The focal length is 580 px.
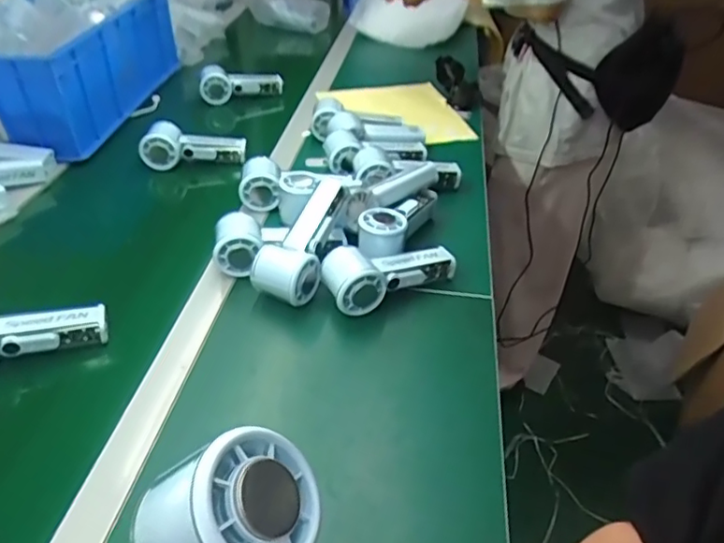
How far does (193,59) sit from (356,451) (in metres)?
1.160

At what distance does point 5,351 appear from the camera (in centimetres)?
56.0

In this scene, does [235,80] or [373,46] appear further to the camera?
[373,46]

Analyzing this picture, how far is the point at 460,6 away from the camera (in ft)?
4.051

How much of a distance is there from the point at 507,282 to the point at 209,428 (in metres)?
0.873

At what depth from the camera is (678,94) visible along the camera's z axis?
1329 mm

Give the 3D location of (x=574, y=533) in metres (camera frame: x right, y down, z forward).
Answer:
(0.449, 0.552, 1.217)

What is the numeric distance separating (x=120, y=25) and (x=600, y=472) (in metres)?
1.393

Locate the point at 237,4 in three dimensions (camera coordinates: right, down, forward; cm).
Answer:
(-40.1, -85.9, 185.5)

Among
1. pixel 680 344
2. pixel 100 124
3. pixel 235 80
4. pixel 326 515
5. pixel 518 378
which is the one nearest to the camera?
pixel 326 515

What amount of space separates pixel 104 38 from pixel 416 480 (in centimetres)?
88.7

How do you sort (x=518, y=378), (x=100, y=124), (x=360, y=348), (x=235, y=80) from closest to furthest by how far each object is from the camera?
1. (x=360, y=348)
2. (x=100, y=124)
3. (x=235, y=80)
4. (x=518, y=378)

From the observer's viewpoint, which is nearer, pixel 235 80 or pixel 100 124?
pixel 100 124

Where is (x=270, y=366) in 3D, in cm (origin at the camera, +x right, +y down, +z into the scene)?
(-9.0, 9.4, 57.1)

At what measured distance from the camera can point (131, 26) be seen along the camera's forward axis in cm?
107.6

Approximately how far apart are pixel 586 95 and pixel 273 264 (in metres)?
0.562

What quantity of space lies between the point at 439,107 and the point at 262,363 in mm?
799

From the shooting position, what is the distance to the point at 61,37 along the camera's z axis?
104.6 cm

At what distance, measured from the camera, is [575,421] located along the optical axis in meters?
1.470

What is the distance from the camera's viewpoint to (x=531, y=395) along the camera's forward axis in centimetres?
154.4

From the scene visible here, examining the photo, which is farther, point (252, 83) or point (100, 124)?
point (252, 83)

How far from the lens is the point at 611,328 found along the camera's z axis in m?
1.717

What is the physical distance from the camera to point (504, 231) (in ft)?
3.774
